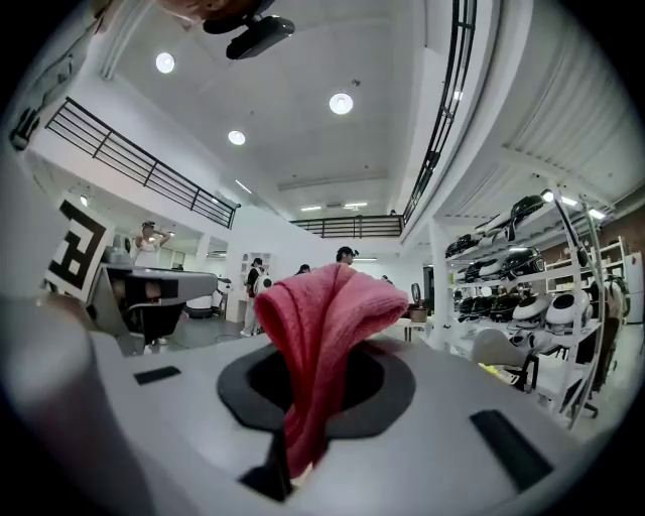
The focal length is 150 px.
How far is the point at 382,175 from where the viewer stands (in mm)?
5399

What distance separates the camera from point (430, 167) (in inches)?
97.58

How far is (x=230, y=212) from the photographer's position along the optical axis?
4711mm

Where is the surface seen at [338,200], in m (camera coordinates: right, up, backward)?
(0.664, 2.033, -6.296)

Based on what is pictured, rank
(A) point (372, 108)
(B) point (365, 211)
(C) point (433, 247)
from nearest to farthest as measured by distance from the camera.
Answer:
(C) point (433, 247)
(A) point (372, 108)
(B) point (365, 211)

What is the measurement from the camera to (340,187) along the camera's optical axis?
5.95m

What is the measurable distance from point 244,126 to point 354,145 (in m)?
3.35

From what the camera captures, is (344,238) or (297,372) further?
(344,238)

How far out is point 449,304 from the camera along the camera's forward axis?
1.97 meters

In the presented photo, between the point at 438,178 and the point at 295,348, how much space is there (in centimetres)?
270.6

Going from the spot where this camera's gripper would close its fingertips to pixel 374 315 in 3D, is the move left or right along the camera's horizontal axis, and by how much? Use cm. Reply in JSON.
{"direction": "right", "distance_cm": 3.6}

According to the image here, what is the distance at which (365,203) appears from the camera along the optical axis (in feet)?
19.95

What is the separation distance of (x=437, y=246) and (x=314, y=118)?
425.0 centimetres

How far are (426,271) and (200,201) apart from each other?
7258mm

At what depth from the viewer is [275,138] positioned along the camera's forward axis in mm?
4033

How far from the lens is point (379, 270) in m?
4.93

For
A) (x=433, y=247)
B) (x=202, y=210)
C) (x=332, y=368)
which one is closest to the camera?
(x=332, y=368)

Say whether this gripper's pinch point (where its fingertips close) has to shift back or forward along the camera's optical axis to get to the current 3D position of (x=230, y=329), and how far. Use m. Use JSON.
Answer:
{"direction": "forward", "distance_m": 2.552}

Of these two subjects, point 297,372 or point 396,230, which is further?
point 396,230

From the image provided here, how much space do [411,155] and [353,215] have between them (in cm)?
297.9

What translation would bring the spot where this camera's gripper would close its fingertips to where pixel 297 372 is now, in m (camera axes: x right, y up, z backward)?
(-0.006, -0.011, 0.041)

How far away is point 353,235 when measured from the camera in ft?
16.87

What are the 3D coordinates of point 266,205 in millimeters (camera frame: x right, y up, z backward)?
(-2425, 1869, -6313)

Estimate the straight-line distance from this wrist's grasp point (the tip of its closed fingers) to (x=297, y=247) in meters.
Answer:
3.97

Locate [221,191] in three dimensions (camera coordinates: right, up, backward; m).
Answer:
(-3.350, 1.857, -4.376)

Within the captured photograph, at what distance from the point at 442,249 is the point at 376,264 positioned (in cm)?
283.8

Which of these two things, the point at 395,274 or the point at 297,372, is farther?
the point at 395,274
